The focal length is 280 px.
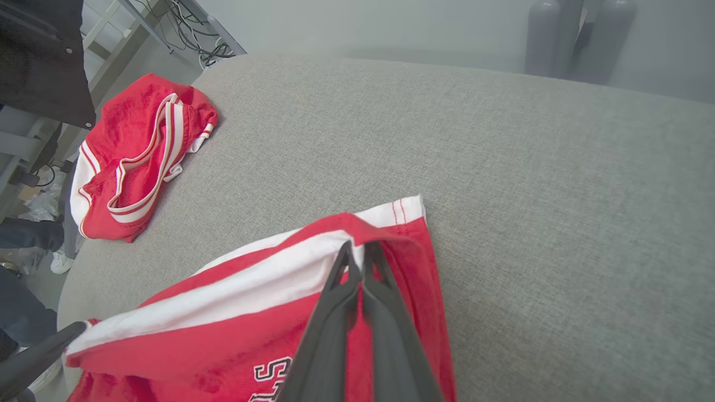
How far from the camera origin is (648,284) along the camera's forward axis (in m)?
0.101

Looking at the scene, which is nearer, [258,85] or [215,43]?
[258,85]

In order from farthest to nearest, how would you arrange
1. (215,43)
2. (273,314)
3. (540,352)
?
(215,43) → (273,314) → (540,352)

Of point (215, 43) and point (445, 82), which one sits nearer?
point (445, 82)

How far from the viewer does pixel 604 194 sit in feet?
0.395

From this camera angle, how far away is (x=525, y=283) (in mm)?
118

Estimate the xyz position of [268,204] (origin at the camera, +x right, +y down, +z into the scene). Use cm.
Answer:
(-6.7, -1.5, 20.5)

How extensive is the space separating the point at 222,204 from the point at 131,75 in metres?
2.119

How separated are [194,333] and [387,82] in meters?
0.218

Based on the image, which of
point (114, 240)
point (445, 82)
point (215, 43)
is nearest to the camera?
point (445, 82)

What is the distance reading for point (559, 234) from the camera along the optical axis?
121 mm

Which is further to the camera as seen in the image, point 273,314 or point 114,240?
point 114,240

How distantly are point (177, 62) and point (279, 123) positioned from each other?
173.3 cm

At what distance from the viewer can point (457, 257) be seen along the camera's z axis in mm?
134

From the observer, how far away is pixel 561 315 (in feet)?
0.355

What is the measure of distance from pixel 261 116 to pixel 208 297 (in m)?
0.181

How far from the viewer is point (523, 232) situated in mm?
127

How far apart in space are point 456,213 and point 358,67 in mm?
169

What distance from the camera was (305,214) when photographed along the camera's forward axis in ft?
0.606

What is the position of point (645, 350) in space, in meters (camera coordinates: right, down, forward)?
(0.103, 0.046, 0.094)

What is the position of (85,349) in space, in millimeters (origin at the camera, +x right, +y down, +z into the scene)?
(-195, 90, 188)

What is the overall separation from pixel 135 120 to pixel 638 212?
45.6 cm

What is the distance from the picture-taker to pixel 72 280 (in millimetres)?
350
